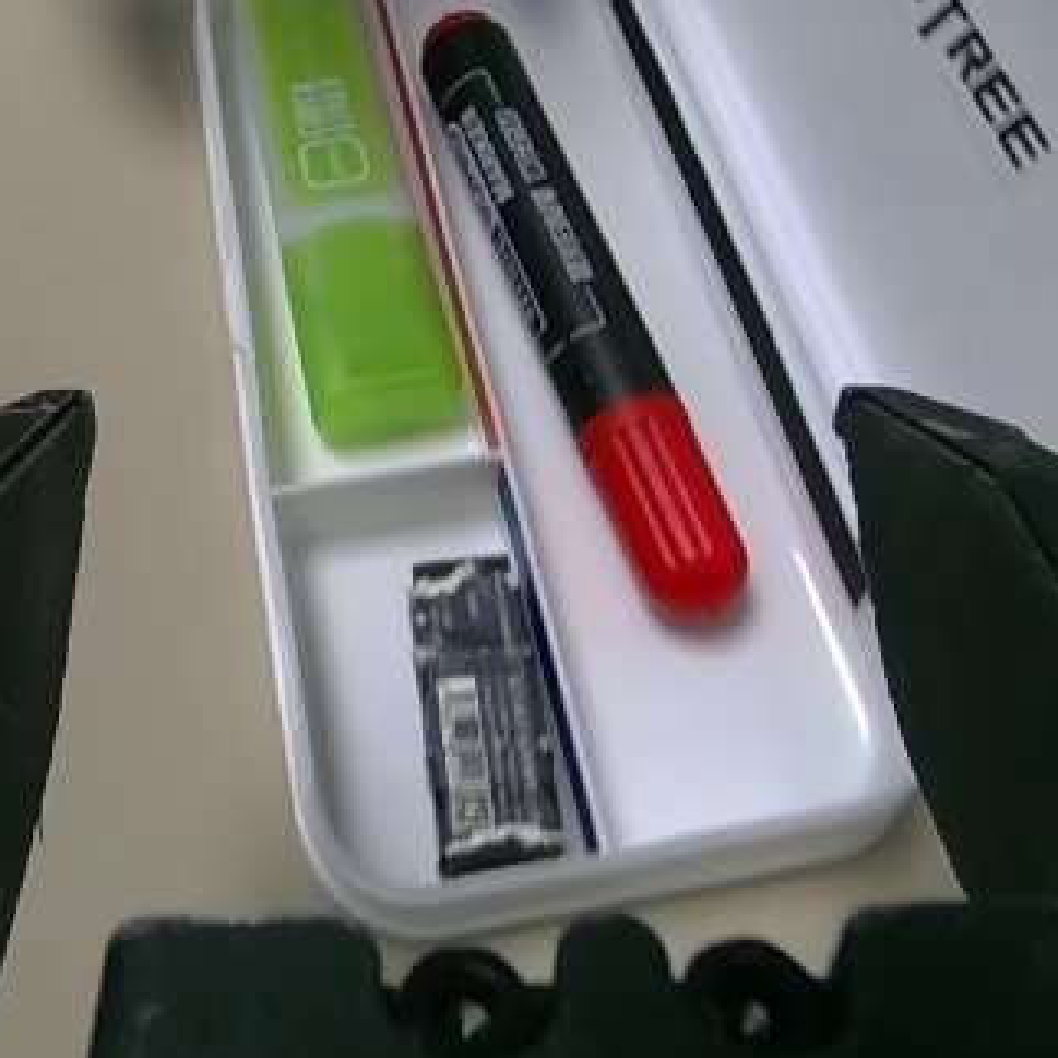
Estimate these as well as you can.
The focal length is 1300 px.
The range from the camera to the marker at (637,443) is 19.4 centimeters.
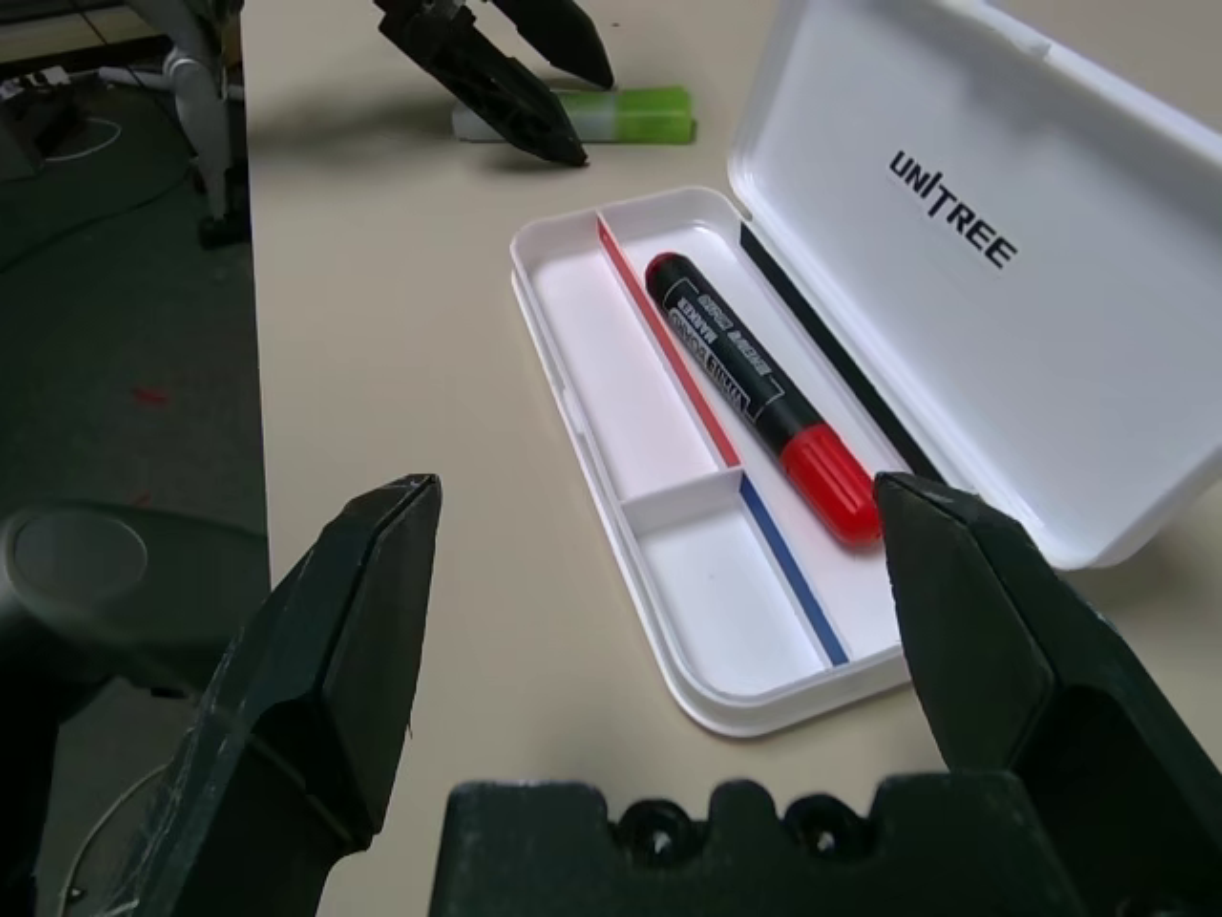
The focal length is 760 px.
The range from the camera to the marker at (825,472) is 19.8 centimeters.
